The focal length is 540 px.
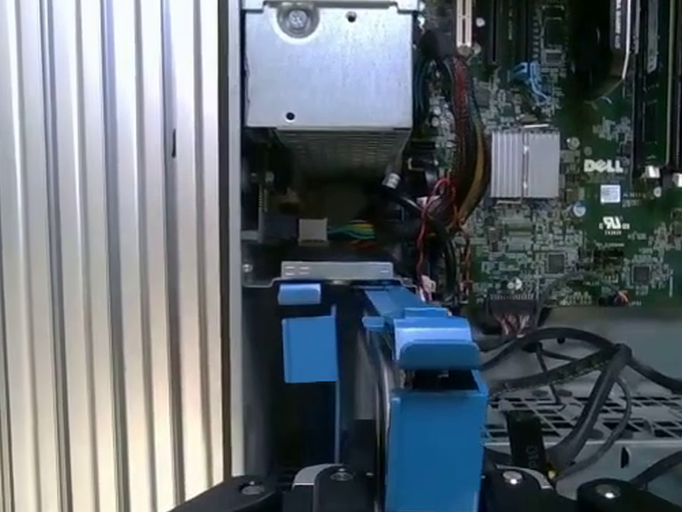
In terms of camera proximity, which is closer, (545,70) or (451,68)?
(451,68)

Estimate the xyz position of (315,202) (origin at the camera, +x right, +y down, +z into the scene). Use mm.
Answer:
(-16, -34, 345)

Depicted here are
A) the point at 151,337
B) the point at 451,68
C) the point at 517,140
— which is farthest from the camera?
the point at 151,337

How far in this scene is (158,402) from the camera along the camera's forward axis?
0.37 m

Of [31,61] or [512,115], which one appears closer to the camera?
[512,115]

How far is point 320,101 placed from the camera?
20.3 centimetres

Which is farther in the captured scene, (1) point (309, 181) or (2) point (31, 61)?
(2) point (31, 61)

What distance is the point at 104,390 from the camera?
14.44 inches

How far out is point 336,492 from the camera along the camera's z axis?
0.359 ft

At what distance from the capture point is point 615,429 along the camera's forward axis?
27.1cm

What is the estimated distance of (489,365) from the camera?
0.35m

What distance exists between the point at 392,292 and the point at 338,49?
92 mm

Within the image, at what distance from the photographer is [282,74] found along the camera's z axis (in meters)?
0.20

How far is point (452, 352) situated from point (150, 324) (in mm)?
293

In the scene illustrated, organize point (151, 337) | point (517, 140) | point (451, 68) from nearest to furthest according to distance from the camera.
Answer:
point (451, 68), point (517, 140), point (151, 337)

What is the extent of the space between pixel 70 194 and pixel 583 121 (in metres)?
0.34

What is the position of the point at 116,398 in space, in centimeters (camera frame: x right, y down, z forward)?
(-15.1, 9.6, 36.7)

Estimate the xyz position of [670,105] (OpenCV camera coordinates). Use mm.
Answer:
(202, -93, 322)

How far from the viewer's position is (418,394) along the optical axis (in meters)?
0.12

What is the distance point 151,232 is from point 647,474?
1.065 feet

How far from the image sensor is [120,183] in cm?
36.8

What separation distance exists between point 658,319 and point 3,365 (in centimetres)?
44.9

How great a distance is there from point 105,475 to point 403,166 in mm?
288
